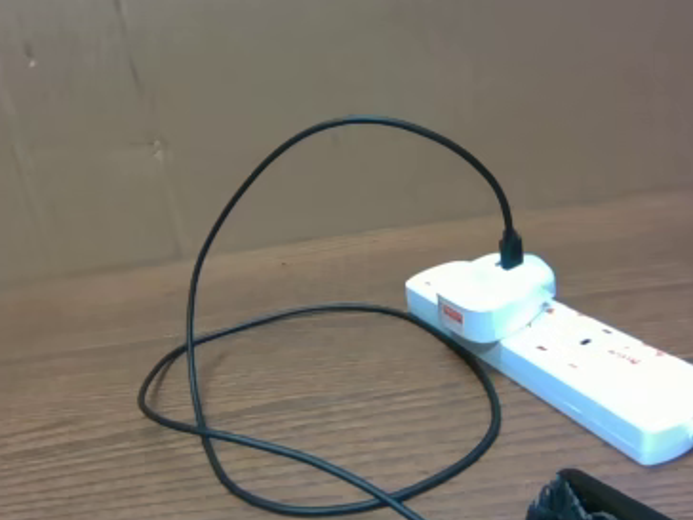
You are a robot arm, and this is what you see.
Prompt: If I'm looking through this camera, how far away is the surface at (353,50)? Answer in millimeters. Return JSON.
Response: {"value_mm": 561}

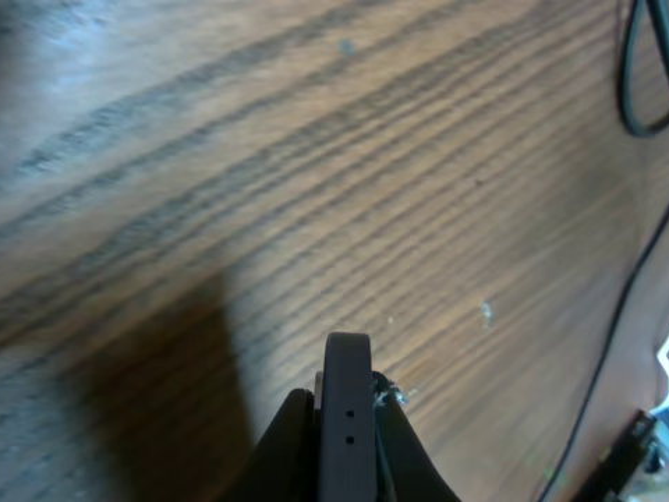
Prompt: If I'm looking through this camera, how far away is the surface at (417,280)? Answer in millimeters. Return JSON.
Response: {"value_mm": 159}

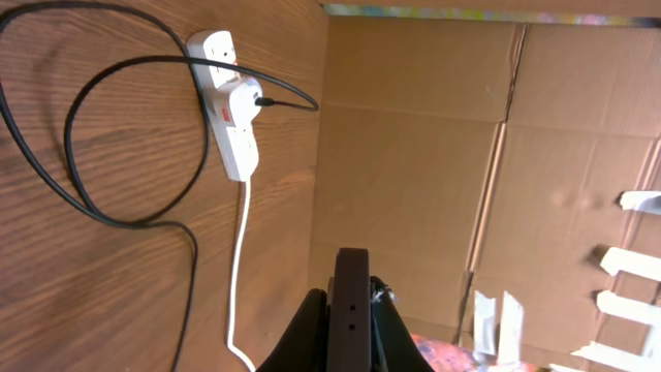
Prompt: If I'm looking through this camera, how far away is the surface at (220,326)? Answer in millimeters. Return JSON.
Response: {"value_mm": 548}

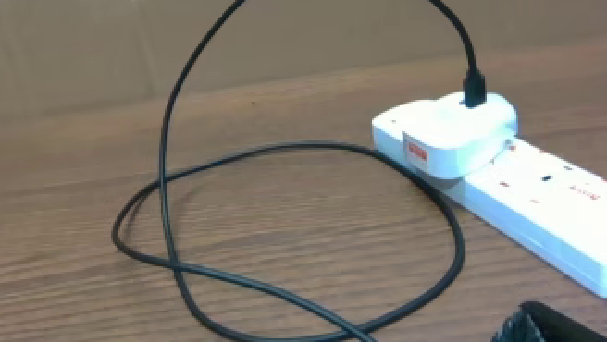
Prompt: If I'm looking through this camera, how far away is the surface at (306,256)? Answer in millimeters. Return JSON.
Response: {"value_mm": 391}

